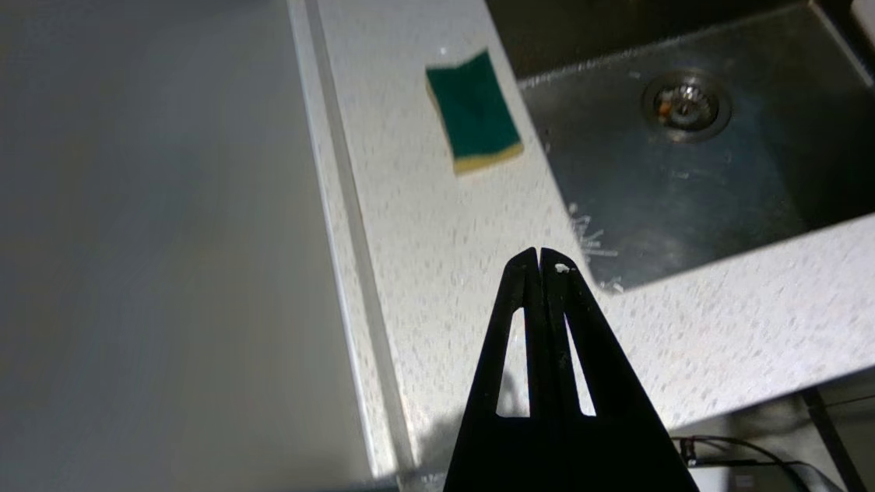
Question: How much jaw opening does the sponge at (473,112) require?
Answer: 54 millimetres

Question: What's the z-distance of the sponge at (473,112) from the camera?
Answer: 414 millimetres

